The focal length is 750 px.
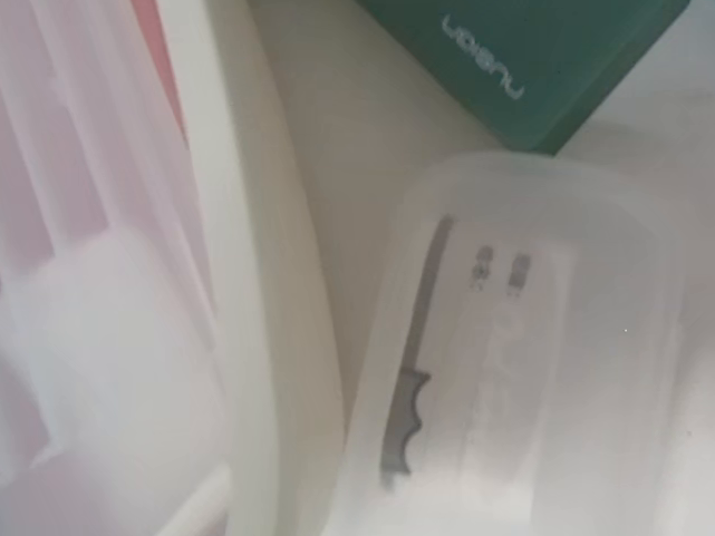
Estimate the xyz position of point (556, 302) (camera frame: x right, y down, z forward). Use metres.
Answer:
(0.052, 0.008, 0.189)

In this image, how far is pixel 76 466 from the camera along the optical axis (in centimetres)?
18.2

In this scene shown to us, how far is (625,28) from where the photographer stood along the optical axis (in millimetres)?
170

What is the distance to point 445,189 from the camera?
8.03 inches

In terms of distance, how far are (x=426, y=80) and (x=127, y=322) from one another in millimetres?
93

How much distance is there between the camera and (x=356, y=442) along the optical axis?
0.20m

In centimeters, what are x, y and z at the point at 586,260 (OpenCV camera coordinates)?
(5.9, -0.2, 18.7)

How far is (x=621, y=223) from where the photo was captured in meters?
0.18

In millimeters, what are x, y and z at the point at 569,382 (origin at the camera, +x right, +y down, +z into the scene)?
(54, 27, 185)

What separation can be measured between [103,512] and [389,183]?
3.80 inches

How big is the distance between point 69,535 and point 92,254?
0.181ft

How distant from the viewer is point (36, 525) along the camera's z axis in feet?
0.60

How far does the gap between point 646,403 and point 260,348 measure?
99mm

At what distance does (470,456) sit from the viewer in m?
0.19

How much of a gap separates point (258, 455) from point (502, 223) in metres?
0.10

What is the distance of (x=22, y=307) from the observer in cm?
19.4

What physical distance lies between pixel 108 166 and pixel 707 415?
149 mm

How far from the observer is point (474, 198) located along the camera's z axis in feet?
0.66
